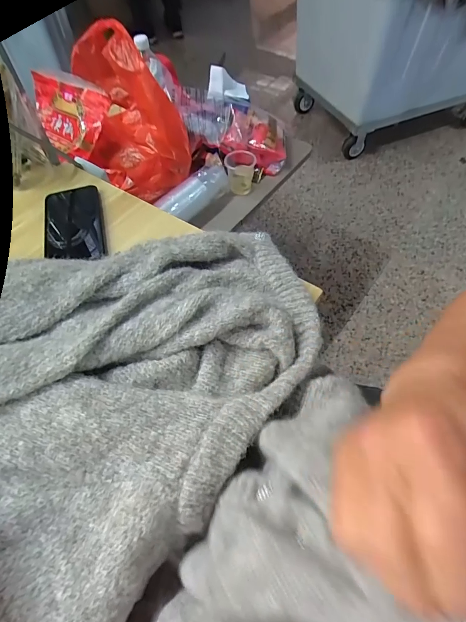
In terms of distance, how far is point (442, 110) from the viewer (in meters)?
1.64

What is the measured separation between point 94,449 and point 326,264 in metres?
1.17

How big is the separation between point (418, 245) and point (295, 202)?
1.722 ft

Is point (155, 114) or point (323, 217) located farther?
point (323, 217)

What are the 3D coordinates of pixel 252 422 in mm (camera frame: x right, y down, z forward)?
(17, 96, 301)

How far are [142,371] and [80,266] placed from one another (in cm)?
14.8

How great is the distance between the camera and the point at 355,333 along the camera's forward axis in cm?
117.1

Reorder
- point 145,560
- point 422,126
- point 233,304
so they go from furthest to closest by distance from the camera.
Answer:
point 422,126 > point 233,304 > point 145,560

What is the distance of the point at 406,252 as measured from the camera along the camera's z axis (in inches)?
52.85

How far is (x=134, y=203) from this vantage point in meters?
0.51

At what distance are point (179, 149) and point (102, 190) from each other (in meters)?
0.25

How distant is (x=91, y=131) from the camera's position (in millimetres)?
653

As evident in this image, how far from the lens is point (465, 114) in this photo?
67.61 inches

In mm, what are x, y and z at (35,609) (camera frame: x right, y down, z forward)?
(-149, 224, 263)

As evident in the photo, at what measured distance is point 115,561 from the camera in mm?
268

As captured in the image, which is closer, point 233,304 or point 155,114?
point 233,304

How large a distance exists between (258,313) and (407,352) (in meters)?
0.95

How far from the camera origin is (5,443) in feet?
0.98

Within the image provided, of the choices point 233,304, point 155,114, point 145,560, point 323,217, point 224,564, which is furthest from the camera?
point 323,217

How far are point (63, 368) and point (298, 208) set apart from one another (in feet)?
4.45

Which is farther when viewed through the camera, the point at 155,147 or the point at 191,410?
the point at 155,147

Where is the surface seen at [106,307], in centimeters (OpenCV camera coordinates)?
(-13.8, -0.4, 38.0)

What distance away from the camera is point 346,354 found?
1131 millimetres
